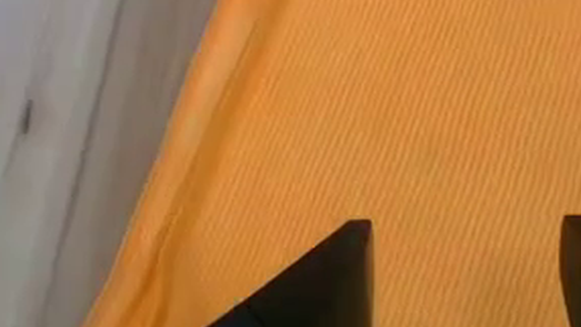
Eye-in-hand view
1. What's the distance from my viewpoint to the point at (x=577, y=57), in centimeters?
16.5 cm.
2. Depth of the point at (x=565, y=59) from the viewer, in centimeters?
16.6 cm.
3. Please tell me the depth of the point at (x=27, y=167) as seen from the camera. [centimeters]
21.9 cm.
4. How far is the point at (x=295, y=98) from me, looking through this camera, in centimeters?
18.7 cm.
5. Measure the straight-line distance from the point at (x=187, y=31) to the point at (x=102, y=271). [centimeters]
7.7 cm.
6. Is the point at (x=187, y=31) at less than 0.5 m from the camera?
Yep.
